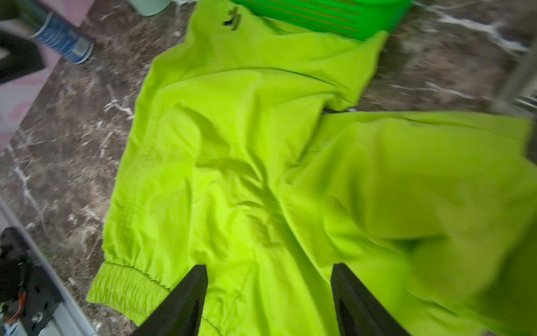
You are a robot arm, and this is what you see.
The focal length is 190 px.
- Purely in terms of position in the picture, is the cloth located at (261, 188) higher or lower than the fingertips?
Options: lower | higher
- higher
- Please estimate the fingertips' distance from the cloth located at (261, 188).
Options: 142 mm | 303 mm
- 142 mm
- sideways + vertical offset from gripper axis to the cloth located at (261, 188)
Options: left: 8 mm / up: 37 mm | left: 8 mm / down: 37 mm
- left: 8 mm / down: 37 mm
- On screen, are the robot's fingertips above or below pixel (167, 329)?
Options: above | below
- above
